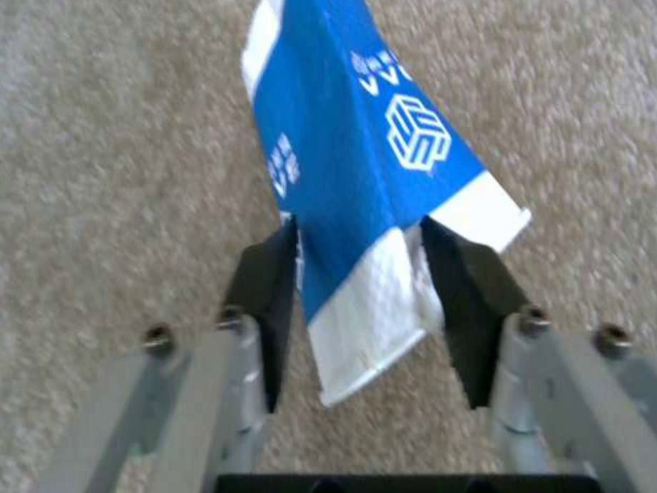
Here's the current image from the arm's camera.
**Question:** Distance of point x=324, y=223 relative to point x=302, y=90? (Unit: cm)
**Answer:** 4.9 centimeters or so.

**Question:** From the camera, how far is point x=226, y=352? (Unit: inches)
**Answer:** Around 3.0 inches.

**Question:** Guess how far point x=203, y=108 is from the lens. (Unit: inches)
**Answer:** 8.4 inches from the camera.

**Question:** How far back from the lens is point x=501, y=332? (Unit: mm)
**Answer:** I'd say 84 millimeters.

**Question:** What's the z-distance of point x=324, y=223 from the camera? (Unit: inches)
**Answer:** Roughly 5.6 inches from the viewpoint.

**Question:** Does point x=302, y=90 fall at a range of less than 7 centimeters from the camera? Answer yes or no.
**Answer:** No.

